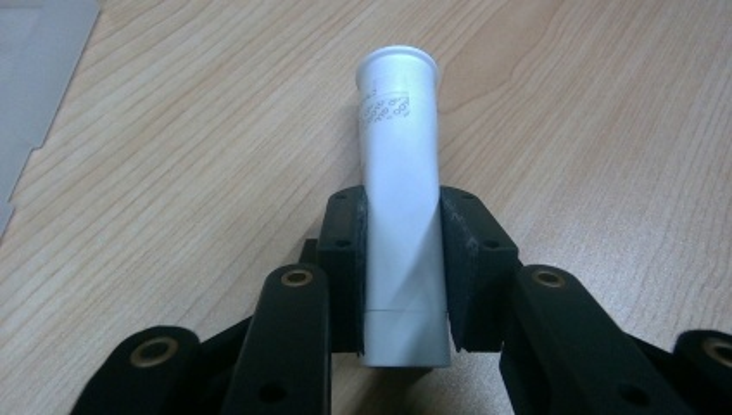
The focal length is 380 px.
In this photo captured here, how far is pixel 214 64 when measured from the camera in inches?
5.67

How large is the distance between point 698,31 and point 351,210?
171 mm

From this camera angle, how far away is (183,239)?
0.370ft

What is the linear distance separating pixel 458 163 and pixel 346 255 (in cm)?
6.6

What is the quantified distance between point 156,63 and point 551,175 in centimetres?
15.1

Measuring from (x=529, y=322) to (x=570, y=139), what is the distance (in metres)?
0.091

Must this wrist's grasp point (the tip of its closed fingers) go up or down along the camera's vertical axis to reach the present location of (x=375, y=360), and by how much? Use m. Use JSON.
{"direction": "down", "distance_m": 0.027}

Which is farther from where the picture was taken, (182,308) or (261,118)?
(261,118)

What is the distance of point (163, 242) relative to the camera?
0.112m

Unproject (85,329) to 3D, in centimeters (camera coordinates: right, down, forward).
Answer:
(-7.7, 3.3, 10.1)

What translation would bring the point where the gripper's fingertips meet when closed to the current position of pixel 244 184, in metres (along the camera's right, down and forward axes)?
(-0.049, -0.015, 0.008)

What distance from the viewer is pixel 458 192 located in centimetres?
9.5

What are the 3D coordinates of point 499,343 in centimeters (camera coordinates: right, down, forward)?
(2.8, 2.8, 7.8)

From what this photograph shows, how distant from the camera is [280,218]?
0.116 m

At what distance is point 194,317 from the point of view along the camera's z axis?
103 mm

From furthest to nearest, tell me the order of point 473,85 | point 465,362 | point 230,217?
1. point 473,85
2. point 230,217
3. point 465,362

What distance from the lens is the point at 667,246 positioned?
113mm

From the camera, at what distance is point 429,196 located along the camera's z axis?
9.2 cm

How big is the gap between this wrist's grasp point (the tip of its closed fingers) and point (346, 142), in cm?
3.7

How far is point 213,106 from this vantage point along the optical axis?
13.5 centimetres

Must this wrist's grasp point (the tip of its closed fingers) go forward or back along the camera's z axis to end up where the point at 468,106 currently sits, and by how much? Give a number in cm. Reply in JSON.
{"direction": "forward", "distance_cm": 2.2}

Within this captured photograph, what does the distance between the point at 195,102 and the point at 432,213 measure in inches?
3.86

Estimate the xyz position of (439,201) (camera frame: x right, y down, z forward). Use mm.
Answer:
(18, -2, 95)

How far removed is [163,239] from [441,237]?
0.270 ft

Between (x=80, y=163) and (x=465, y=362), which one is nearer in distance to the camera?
(x=465, y=362)

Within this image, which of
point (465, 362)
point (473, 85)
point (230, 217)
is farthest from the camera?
point (473, 85)

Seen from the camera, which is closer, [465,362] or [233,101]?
[465,362]
